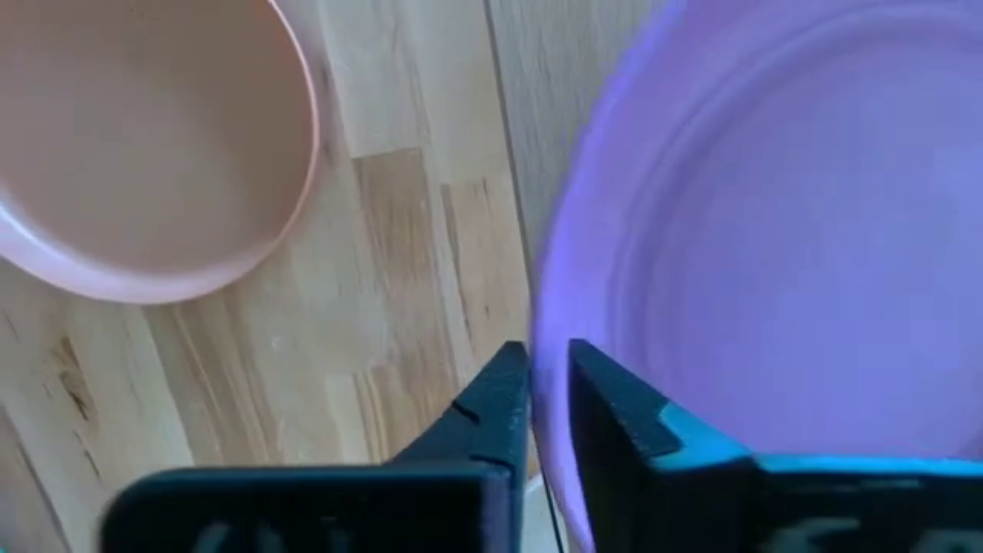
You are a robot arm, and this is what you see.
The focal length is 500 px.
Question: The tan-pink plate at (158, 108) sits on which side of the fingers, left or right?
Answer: Left

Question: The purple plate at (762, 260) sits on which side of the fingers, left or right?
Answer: Right

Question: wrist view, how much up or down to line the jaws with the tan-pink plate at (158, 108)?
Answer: 0.048 m up

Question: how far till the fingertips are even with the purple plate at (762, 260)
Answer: Approximately 0.032 m

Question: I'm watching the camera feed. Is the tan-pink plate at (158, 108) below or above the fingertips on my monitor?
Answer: Above

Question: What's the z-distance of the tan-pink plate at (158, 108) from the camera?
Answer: Approximately 0.254 m

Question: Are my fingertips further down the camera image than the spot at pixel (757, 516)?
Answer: No

